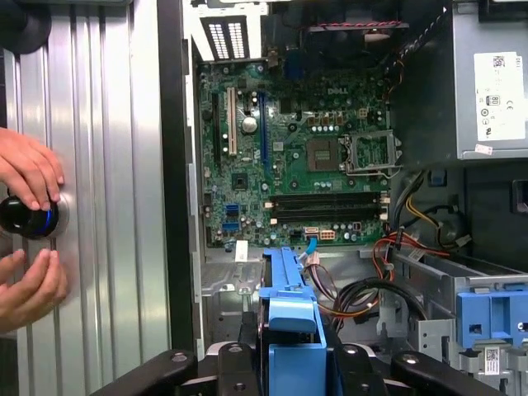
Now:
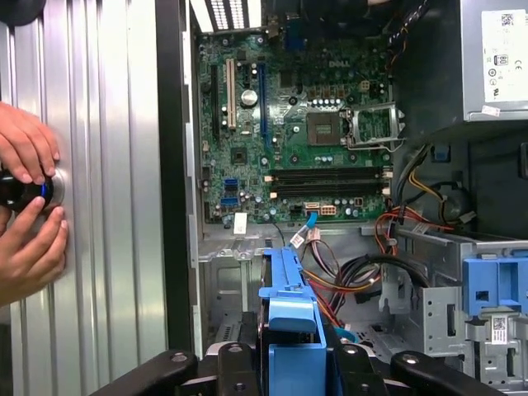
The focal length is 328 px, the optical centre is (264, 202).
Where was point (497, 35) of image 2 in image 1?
[489, 76]
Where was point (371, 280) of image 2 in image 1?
[369, 305]
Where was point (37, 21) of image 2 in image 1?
[42, 49]
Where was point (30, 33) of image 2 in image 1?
[36, 61]
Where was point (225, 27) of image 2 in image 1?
[226, 57]
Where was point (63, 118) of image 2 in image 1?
[68, 142]
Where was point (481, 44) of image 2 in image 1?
[473, 84]
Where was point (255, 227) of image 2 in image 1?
[256, 250]
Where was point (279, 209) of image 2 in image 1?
[279, 233]
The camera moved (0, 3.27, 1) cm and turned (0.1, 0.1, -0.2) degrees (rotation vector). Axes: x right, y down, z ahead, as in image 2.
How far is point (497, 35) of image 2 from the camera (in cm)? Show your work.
Match in image 1: (489, 76)
Lens distortion: small
With the camera's turn undone = (489, 76) rotated by (-0.1, -0.1, 0.2) degrees = (488, 78)
Parallax in y = 78 - 35 = 43 px
Pixels from centre = 78 - 202 = -124 px
Depth = (focal length · move down - pixels from centre · move ahead) / parallax = (328 · 3.27 - (-124) · 1) / 43 = (1072.56 - (-124)) / 43 = 1196.56 / 43 = 27.8 cm
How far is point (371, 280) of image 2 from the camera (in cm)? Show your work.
Match in image 1: (369, 305)
Lens distortion: small
With the camera's turn undone = (369, 305) rotated by (-0.1, -0.1, 0.2) degrees = (368, 306)
Parallax in y = 306 - 280 = 26 px
Pixels from centre = 306 - 202 = 104 px
Depth = (focal length · move down - pixels from centre · move ahead) / parallax = (328 · 3.27 - 104 · 1) / 26 = (1072.56 - 104) / 26 = 968.56 / 26 = 37.3 cm
